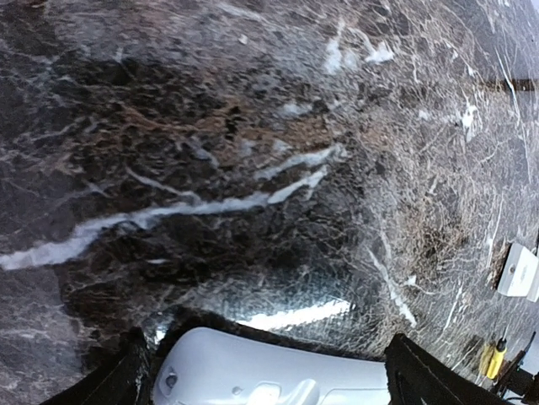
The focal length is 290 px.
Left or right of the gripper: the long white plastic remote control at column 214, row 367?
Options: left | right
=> left
